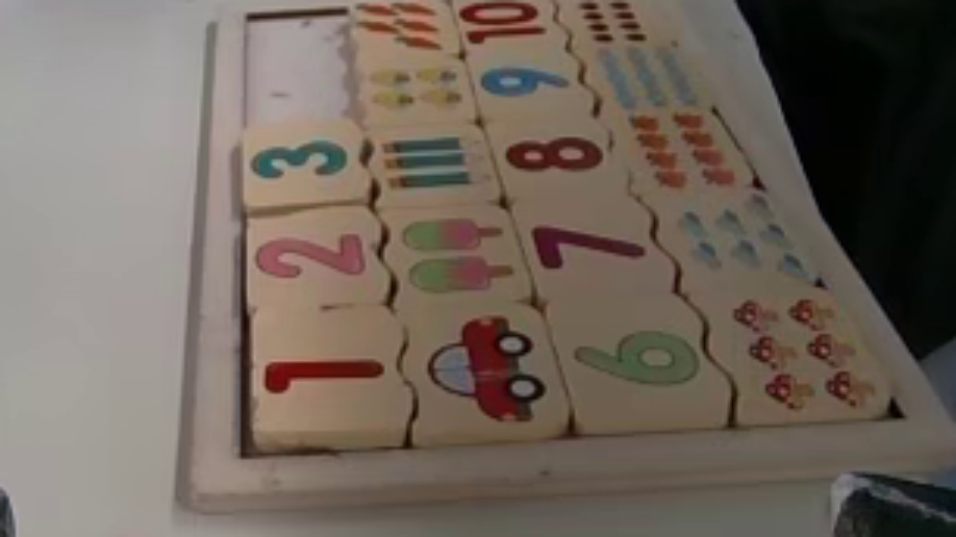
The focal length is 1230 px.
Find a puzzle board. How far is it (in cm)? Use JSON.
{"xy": [513, 263], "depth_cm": 24.6}
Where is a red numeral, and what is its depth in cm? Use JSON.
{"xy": [285, 373], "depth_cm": 22.2}
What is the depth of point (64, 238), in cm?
26.9
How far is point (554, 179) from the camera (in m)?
0.269
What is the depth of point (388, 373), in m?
0.221
